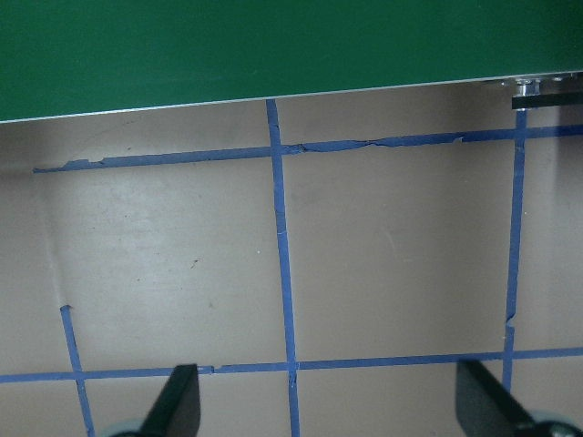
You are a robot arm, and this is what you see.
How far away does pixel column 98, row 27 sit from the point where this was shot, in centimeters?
around 33.3cm

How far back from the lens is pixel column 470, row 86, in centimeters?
around 40.3cm

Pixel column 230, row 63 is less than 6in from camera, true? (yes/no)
no

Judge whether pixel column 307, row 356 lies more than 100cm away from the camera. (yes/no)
no

